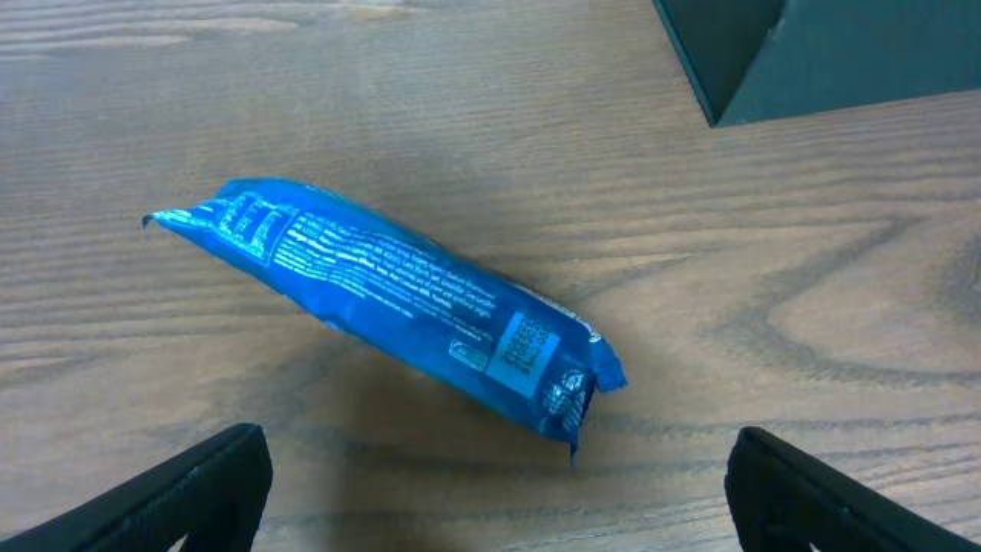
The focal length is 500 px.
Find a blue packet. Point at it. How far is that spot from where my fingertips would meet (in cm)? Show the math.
Where the fingertips would meet: at (489, 453), depth ≈ 9.5 cm
Blue packet: at (373, 278), depth ≈ 17.6 cm
Ahead = object depth − fingertip depth = 17.6 − 9.5 = 8.1 cm
Right of the fingertips ≈ -4.2 cm
Down from the fingertips ≈ -3.3 cm
Total distance = √(ahead² + right² + down²) = √(8.1² + (-4.2)² + (-3.3)²) = 9.7 cm
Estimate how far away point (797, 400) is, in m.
0.20
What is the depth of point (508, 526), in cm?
17.8
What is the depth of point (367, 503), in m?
0.18
